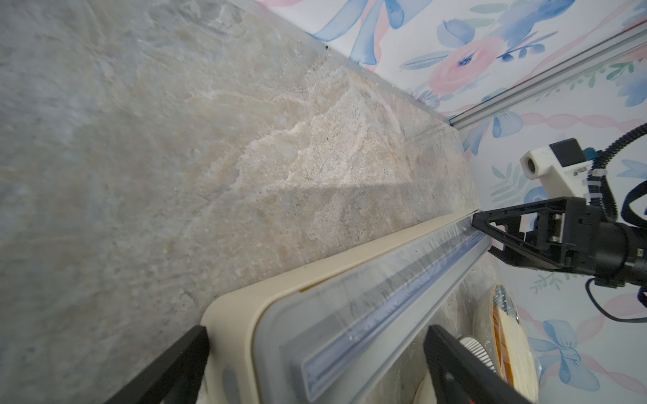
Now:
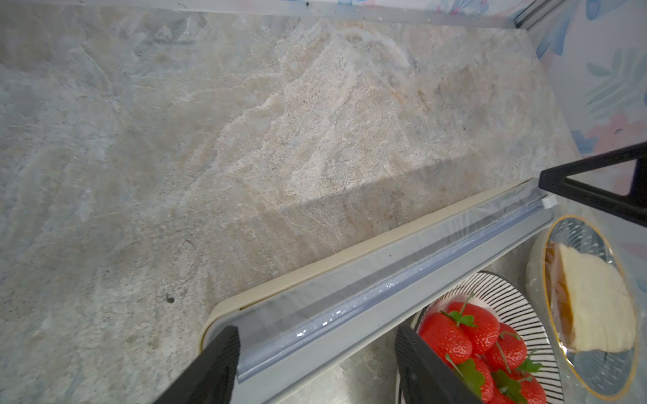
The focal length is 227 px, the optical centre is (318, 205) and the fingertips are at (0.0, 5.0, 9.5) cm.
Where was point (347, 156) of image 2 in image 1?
[360, 204]
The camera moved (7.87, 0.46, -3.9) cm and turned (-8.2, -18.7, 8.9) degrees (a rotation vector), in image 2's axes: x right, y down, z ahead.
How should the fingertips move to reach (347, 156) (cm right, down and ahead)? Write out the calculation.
Match in image 1: (360, 204)
Lens distortion: small
Without the rotation = (360, 204) rotated by (8.2, 18.7, -8.9) degrees = (442, 155)
Shift in x = 442 − 347 = 95 px
Pixels from centre = 442 − 318 = 124 px
Depth = (focal length × move right − pixels from centre × move ahead) ÷ shift = (227 × 7.87 − 124 × (-3.9)) ÷ 95 = (1786.49 − (-483.6)) ÷ 95 = 2270.09 ÷ 95 = 23.9 cm
Right of the camera ≈ 3.1 cm
Down from the camera ≈ -4.8 cm
Offset = (right, down, depth) − fingertips = (3.1, -4.8, 23.9) − (0.0, 5.0, 9.5) = (3.1, -9.8, 14.4) cm
Between the fingers? no
